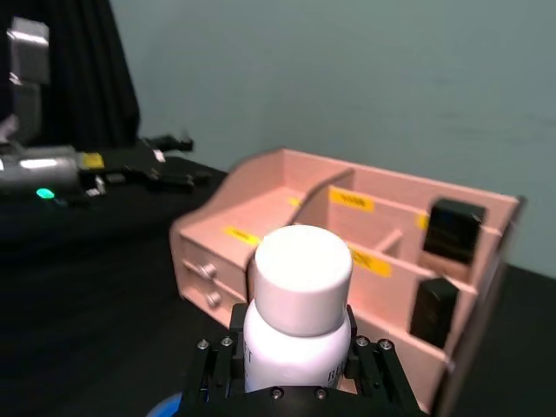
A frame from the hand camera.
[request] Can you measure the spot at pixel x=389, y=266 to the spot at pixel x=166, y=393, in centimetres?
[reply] 21.0 centimetres
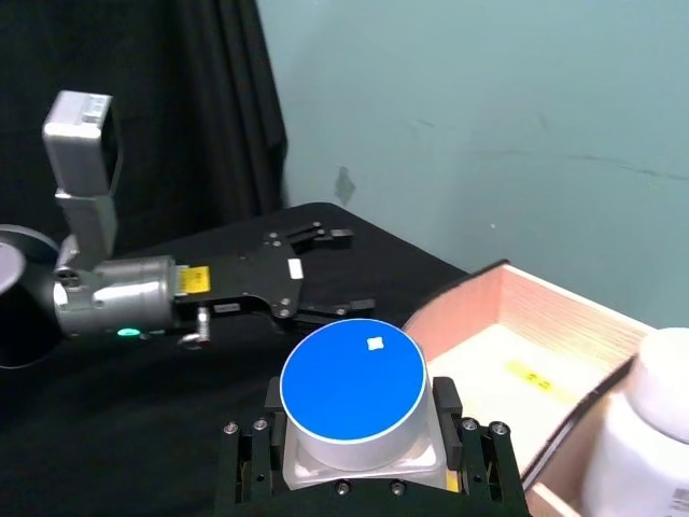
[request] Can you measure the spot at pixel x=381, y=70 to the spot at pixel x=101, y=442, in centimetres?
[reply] 55.5 centimetres
